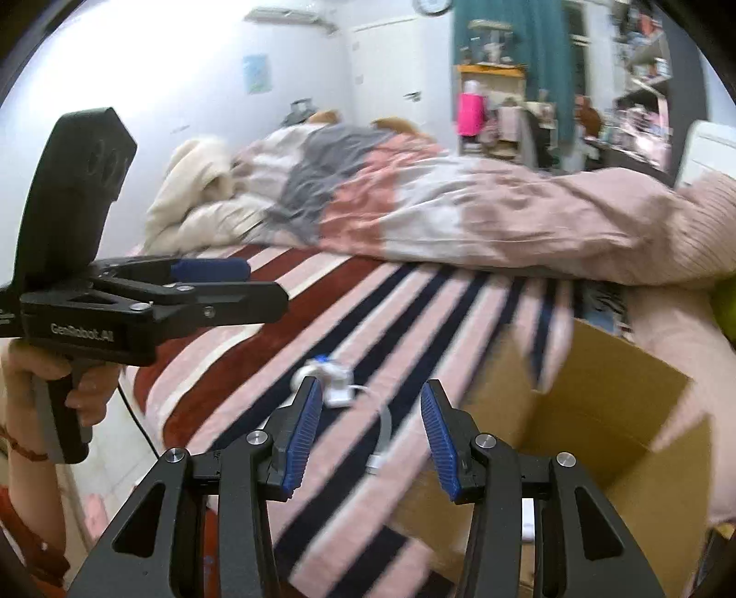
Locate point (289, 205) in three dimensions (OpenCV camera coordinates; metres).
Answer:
(-0.196, -0.272, 0.661)

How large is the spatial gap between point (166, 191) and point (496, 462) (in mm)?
878

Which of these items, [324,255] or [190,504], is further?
[324,255]

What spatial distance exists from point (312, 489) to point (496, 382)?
8.35 inches

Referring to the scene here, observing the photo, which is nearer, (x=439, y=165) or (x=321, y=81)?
(x=439, y=165)

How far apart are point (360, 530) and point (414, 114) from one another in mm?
3337

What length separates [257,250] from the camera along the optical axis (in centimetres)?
62.9

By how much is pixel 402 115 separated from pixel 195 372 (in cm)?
325.1

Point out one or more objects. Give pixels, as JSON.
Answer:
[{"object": "open cardboard box", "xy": [612, 437]}]

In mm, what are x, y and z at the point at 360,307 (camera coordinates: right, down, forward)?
(-9, -11, 456)

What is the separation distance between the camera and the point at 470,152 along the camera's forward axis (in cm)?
219.6

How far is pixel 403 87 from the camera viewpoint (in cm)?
234.0

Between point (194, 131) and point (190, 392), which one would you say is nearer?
point (190, 392)

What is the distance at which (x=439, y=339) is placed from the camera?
391 mm

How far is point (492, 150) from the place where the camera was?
6.784 ft

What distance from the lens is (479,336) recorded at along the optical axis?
389 mm

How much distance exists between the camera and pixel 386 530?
0.205 metres

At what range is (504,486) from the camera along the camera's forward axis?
2.22 inches
